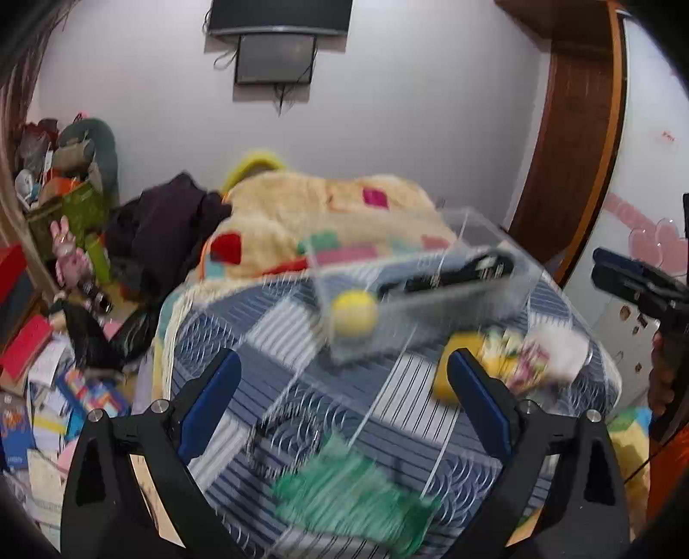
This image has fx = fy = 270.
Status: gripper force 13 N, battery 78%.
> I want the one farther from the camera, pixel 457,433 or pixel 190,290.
pixel 190,290
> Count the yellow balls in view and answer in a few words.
One yellow ball.
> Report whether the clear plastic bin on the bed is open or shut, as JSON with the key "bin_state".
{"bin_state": "open"}
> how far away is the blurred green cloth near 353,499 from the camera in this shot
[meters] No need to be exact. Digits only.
0.13
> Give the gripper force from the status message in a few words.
13 N
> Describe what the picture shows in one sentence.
A two-jawed gripper faces a bed with a blue and white patterned sheet, holding a clear bin, a crumpled green item and other objects, in a cluttered bedroom.
